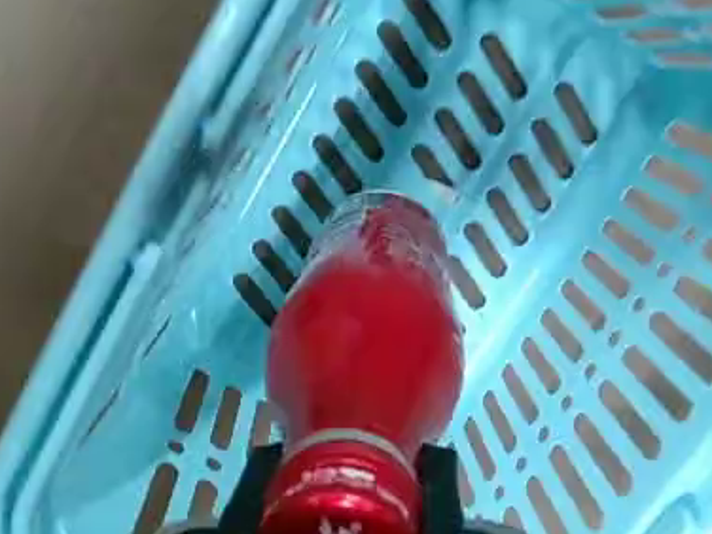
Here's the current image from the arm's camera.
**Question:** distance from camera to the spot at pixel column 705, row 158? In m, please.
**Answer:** 0.329

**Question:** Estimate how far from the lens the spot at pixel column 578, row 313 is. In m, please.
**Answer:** 0.365

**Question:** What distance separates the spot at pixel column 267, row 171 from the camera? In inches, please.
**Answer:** 15.1

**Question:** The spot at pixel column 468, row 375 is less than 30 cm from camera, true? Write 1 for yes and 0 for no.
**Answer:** 0

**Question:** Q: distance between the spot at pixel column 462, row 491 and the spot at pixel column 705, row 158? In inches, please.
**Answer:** 8.1

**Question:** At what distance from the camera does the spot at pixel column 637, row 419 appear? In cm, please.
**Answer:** 30.0

